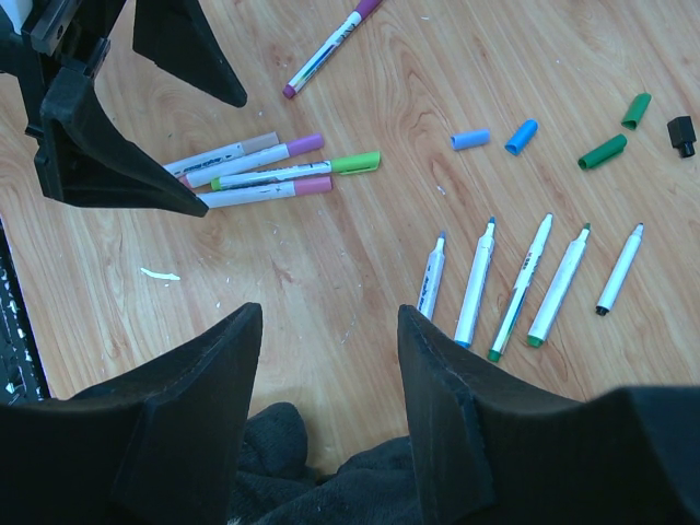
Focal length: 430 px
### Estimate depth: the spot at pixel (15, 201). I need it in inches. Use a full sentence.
Measured from the camera, the spot at pixel (15, 201) is 14 inches away.

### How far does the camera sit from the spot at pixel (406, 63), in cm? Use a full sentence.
The spot at pixel (406, 63) has a depth from the camera of 38 centimeters.

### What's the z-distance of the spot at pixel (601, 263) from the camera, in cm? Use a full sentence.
The spot at pixel (601, 263) has a depth from the camera of 35 centimeters.

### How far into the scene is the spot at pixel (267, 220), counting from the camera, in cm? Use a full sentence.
The spot at pixel (267, 220) lies at roughly 35 centimeters from the camera.

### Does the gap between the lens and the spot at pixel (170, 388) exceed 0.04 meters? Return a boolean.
true

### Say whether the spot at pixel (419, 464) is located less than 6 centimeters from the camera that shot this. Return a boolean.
false

